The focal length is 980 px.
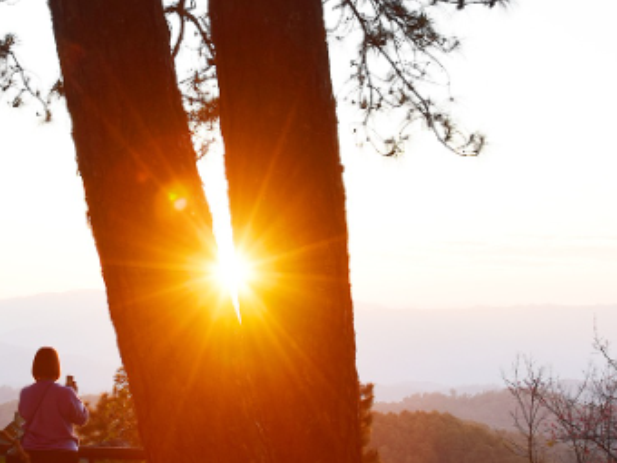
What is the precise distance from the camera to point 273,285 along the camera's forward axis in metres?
2.98

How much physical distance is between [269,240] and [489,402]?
78232 mm

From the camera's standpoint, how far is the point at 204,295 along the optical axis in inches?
102

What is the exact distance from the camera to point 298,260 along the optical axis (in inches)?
118

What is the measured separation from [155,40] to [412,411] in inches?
2111

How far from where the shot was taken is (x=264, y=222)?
2.97m

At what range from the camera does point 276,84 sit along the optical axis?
2927mm

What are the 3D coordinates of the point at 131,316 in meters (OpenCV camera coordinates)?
(-0.47, 0.22, 2.52)

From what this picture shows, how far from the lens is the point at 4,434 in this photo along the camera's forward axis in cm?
920

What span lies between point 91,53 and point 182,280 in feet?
2.11

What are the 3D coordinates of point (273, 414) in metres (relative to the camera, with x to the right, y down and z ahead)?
(-0.11, 0.52, 2.78)

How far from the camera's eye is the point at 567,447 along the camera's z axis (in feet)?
71.8

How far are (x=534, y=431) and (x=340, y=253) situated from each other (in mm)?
16183

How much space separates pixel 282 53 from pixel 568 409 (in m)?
17.0

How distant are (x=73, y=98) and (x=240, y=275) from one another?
73 cm

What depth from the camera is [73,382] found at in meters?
7.44

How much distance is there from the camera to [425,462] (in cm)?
4552

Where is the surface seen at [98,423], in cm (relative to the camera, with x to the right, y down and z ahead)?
(-447, 407, 2042)
